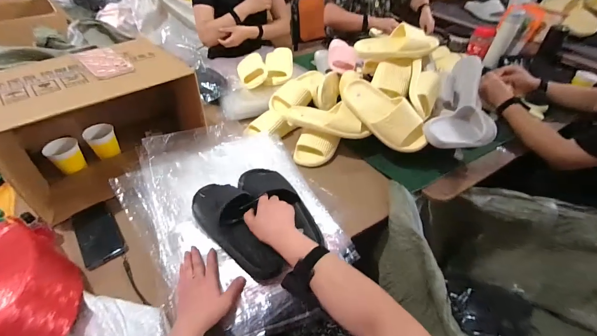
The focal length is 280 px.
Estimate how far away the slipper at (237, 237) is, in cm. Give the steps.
Edge pixels: (199, 189), (282, 272)
Real size across the view ≈ 23.7 cm
Size in pixels = √((282 - 199)² + (272 - 189)²) = 117 px
Depth = focal length · real size / size in pixels = 280 · 23.7 / 117 = 56.7 cm
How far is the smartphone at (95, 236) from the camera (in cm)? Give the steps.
Edge pixels: (85, 209), (108, 261)
Real size across the view ≈ 12.5 cm
Size in pixels = √((108 - 85)² + (261 - 209)²) = 57 px
Depth = focal length · real size / size in pixels = 280 · 12.5 / 57 = 61.4 cm
